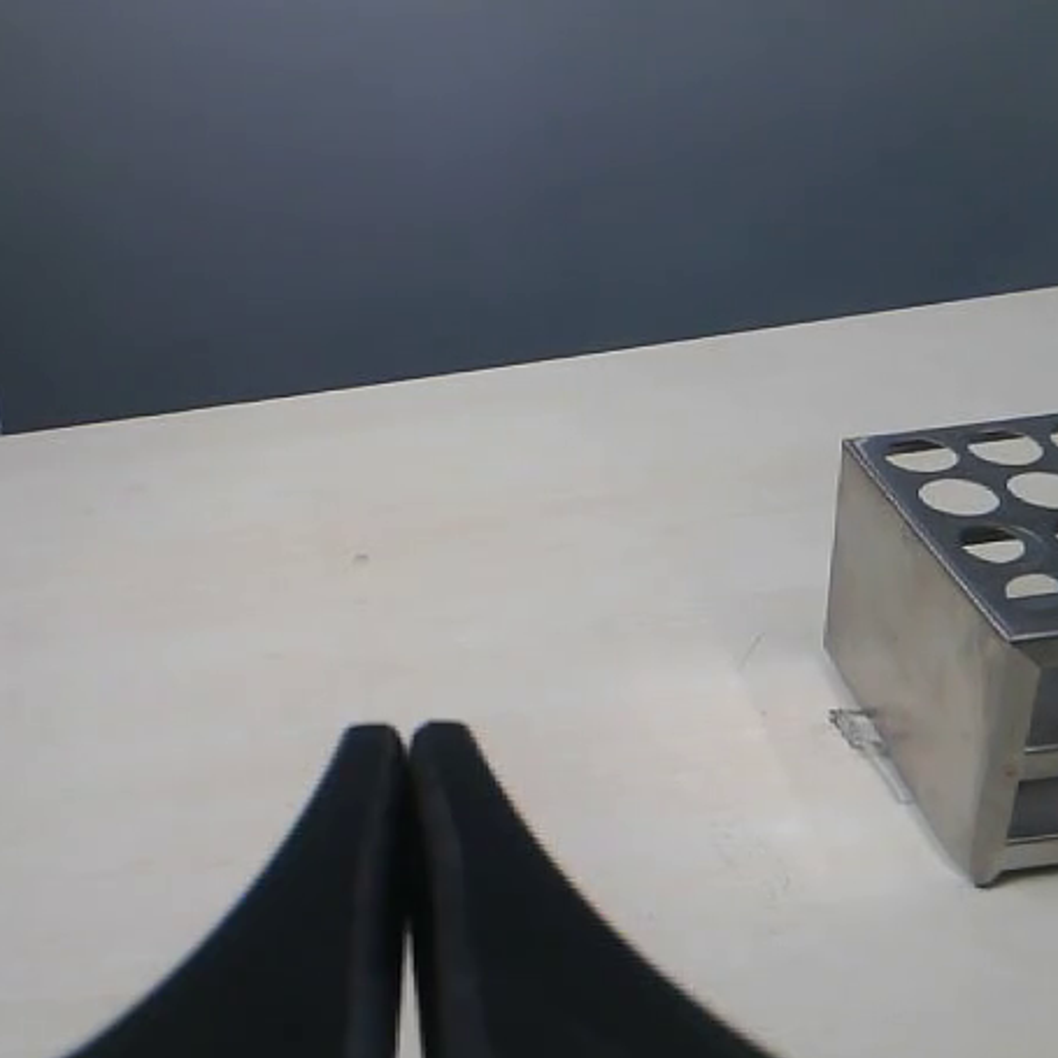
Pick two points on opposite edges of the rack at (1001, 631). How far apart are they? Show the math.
True size ≈ 15.4 cm
Edge pixels: (981, 424), (981, 884)
Size in the image = 884 - 424 = 460 px
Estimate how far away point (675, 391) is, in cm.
65.7
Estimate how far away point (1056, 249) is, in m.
1.026
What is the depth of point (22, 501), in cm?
63.8
